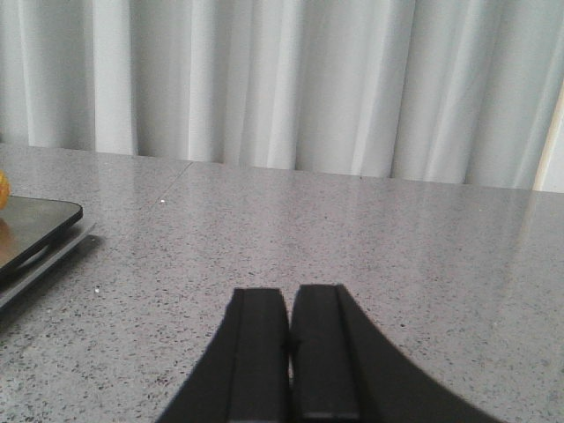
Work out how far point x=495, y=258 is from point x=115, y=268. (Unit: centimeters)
37.0
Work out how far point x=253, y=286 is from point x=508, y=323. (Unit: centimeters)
19.8
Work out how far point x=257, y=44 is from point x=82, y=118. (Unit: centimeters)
32.2
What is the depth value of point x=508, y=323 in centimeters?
33.4
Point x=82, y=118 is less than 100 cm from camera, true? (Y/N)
Y.
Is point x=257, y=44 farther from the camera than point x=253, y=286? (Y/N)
Y.
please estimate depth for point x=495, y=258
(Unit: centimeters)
45.1
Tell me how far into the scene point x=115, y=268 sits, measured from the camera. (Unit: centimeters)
36.1
